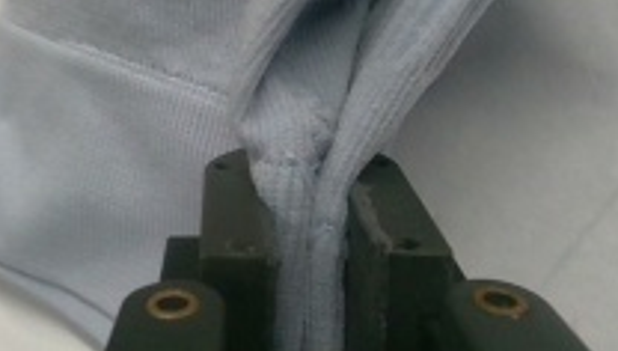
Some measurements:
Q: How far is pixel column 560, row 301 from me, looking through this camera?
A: In this image, the depth of pixel column 560, row 301 is roughly 13.4cm.
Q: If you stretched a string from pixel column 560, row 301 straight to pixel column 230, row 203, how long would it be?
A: The direct distance between pixel column 560, row 301 and pixel column 230, row 203 works out to 7.8cm.
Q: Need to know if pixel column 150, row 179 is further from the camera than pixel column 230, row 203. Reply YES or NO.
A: YES.
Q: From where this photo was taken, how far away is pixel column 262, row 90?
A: From the lens, pixel column 262, row 90 is about 10.1cm away.
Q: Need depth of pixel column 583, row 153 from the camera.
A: The depth of pixel column 583, row 153 is 14.7cm.
